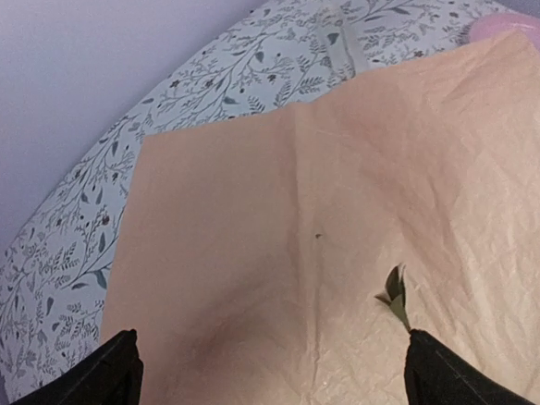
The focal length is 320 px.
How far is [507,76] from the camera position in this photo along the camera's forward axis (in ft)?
0.663

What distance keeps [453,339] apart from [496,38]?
28.6 cm

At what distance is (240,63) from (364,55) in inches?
7.63

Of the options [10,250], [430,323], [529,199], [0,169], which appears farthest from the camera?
[10,250]

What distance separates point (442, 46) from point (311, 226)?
321 millimetres

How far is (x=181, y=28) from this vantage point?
0.487m

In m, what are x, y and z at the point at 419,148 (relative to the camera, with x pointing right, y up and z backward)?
(0.135, 0.048, -0.261)

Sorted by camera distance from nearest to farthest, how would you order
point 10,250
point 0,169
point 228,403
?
1. point 228,403
2. point 0,169
3. point 10,250

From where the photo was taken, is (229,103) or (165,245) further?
(229,103)

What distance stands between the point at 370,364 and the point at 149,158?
1.279 ft

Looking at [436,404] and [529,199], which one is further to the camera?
[529,199]

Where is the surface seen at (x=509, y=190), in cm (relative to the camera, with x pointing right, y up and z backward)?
(18.6, 0.8, -19.6)

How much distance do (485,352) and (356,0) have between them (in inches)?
21.32

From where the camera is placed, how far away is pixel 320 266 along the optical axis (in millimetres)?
298

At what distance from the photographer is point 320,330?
27.2cm

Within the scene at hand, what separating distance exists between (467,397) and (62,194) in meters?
0.607

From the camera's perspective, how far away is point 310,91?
398 millimetres

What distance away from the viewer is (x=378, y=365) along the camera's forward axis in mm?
242

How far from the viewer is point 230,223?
352mm

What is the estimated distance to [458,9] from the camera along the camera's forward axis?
385mm

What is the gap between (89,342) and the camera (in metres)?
0.347

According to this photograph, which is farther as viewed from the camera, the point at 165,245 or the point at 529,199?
the point at 165,245

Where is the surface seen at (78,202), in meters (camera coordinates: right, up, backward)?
(-0.321, -0.001, -0.461)
